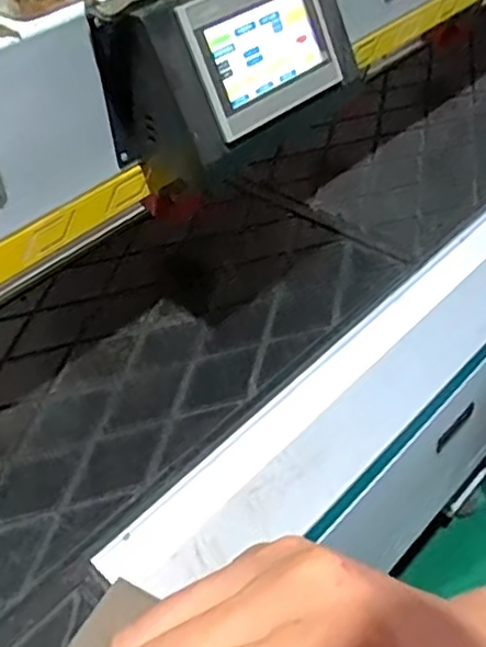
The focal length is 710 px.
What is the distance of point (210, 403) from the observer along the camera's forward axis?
91.5 cm

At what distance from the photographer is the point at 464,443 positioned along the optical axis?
59.26 inches

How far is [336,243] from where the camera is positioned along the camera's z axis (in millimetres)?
1159

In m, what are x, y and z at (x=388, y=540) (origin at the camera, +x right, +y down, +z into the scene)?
(0.290, 0.431, 1.459)

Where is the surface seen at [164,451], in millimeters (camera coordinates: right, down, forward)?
(-97, 155, 866)

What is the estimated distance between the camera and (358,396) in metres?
0.973

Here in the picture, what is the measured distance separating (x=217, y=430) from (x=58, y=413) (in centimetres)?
21.8

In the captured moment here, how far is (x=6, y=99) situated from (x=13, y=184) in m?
0.094

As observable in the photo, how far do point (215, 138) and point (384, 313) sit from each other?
0.428 m

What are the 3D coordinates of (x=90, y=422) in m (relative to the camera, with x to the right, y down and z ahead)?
(-0.198, 0.128, 0.912)

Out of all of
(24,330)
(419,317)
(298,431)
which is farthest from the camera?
(419,317)

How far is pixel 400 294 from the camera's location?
1084 mm

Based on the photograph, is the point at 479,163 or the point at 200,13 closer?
the point at 200,13

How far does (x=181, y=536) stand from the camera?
822 millimetres

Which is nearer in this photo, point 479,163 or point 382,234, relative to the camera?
point 382,234

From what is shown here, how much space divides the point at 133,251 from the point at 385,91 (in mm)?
674

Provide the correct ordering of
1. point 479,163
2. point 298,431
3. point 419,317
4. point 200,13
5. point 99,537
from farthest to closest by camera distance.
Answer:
point 479,163 > point 419,317 > point 298,431 > point 99,537 > point 200,13

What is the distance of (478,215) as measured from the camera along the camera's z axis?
4.044 feet

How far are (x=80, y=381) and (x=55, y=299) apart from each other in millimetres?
171

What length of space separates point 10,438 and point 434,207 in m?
0.770

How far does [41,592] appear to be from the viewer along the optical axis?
0.742 meters

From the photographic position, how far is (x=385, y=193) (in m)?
1.224

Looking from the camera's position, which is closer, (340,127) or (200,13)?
(200,13)
